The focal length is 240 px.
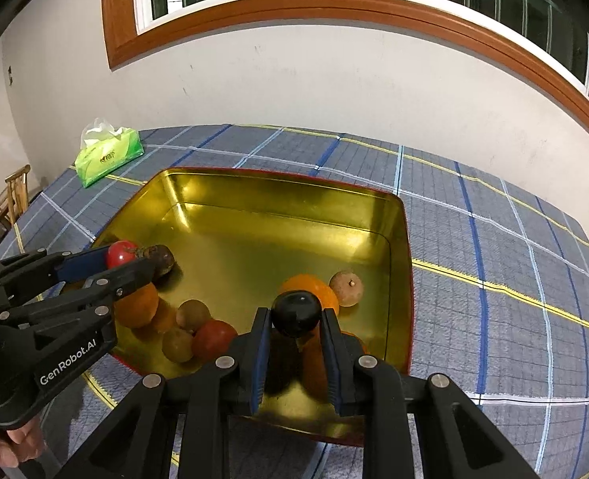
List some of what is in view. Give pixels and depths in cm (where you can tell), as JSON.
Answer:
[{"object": "green tissue pack", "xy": [109, 154], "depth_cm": 32.0}, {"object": "gold tin tray", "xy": [280, 206], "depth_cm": 22.8}, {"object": "wooden chair", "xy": [8, 200]}, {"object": "red round fruit", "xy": [120, 252], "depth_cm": 13.2}]

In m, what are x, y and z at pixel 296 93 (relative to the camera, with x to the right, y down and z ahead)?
(0.005, -0.323, 0.471)

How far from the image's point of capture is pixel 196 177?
0.23m

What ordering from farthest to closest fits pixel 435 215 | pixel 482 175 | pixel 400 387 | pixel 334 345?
pixel 482 175 → pixel 435 215 → pixel 334 345 → pixel 400 387

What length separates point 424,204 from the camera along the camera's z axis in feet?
0.84

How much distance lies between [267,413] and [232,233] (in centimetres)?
15.7

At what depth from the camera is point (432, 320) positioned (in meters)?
0.16

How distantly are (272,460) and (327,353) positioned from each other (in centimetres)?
8.6

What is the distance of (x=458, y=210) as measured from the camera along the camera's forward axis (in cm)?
25.4

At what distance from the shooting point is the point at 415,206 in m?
0.25

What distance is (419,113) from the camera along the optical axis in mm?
409

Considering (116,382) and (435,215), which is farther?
(435,215)

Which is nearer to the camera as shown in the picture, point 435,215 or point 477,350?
point 477,350

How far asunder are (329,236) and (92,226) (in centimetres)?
30.4

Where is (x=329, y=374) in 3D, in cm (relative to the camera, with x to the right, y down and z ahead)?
(1.3, 4.9, 7.9)

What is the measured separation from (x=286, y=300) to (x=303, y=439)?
8.8 centimetres

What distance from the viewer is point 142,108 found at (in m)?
0.59

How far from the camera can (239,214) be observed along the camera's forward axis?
240 mm
